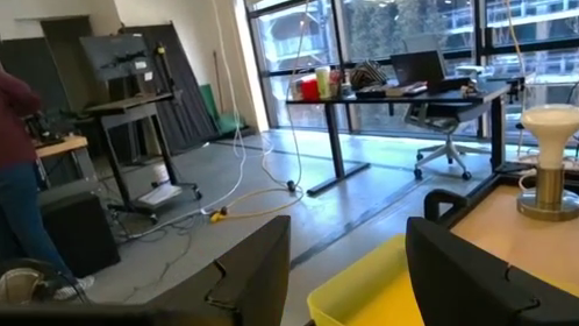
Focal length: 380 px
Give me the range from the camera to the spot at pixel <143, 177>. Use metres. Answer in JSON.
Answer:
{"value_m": 3.86}
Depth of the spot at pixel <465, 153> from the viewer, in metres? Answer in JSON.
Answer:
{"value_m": 3.15}
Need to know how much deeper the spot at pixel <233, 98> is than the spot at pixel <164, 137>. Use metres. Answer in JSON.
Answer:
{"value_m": 1.96}
